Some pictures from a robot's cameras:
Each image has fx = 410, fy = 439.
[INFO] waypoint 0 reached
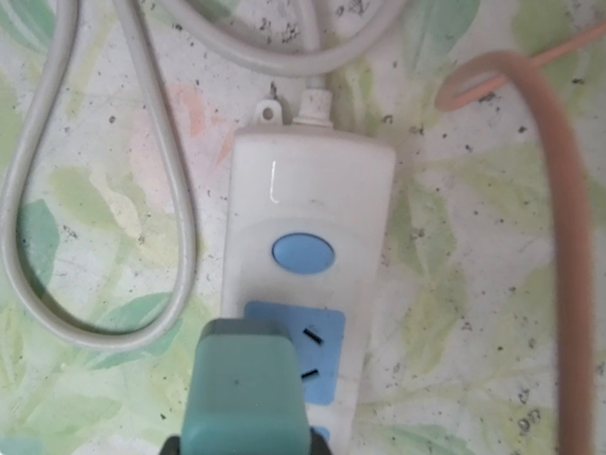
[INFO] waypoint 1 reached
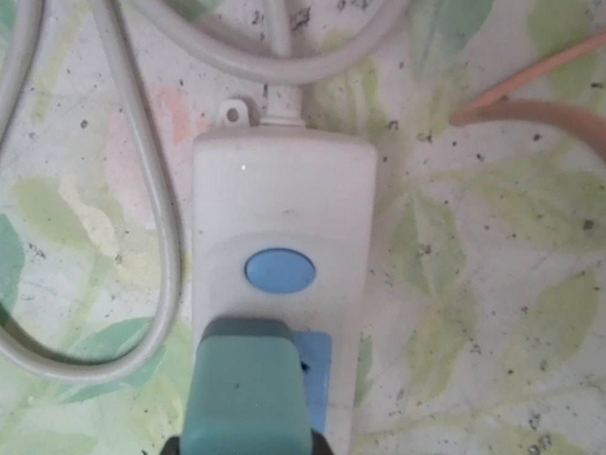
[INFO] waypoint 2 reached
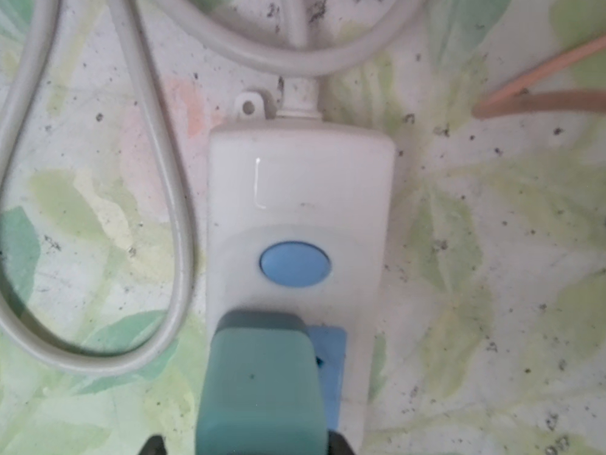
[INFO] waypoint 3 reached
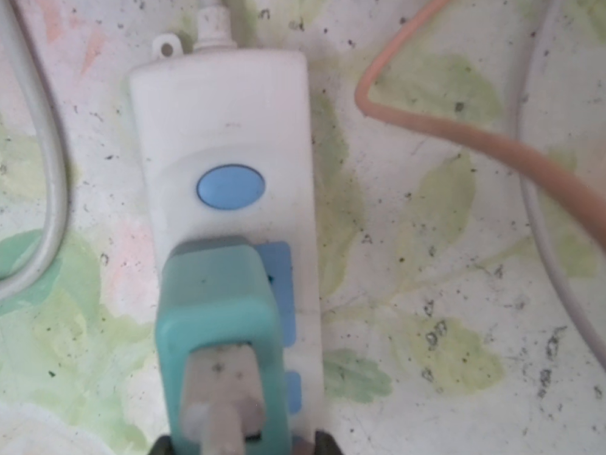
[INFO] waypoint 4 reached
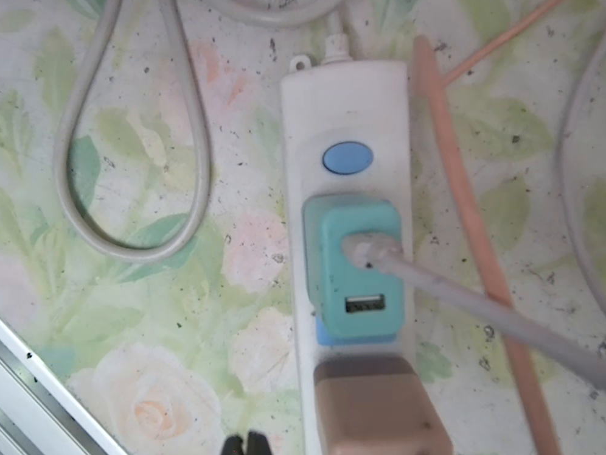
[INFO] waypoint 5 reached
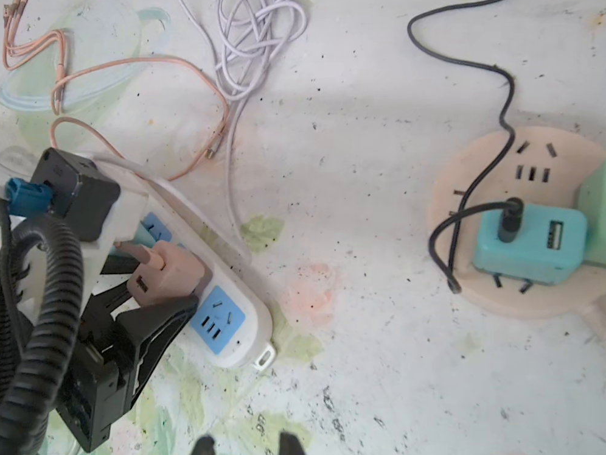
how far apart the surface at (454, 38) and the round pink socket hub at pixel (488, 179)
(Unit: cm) 12.1 cm
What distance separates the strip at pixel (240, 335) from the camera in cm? 27.9 cm
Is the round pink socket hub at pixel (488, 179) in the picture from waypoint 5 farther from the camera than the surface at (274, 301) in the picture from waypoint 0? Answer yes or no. Yes
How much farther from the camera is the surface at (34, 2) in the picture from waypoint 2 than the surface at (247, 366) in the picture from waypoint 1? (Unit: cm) 2.5 cm
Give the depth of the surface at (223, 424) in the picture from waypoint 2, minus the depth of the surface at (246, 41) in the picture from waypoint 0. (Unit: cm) -6.5 cm
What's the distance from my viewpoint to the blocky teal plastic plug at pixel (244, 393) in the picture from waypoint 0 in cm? 8.6 cm
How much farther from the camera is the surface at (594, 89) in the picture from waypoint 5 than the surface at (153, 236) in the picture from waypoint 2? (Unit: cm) 14.2 cm
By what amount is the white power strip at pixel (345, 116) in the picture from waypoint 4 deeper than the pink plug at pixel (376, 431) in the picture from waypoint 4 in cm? 2.7 cm
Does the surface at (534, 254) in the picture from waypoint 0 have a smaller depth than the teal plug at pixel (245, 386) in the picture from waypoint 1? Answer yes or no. No
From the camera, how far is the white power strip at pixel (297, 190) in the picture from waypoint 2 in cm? 11.2 cm
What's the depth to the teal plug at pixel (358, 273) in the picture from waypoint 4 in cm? 13.0 cm
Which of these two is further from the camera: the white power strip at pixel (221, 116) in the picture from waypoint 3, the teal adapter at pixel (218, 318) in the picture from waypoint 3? The white power strip
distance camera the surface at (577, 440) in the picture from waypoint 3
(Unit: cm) 20.5 cm
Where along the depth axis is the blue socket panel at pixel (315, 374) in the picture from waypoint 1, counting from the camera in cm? 12.4 cm
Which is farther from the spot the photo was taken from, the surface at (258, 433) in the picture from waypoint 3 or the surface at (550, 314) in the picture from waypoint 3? The surface at (550, 314) in the picture from waypoint 3
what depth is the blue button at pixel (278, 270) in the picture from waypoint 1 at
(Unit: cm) 11.4 cm
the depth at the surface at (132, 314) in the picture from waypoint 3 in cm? 15.1 cm
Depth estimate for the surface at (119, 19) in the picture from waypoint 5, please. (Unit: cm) 44.7 cm
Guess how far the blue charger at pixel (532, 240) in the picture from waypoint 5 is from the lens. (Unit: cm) 19.9 cm
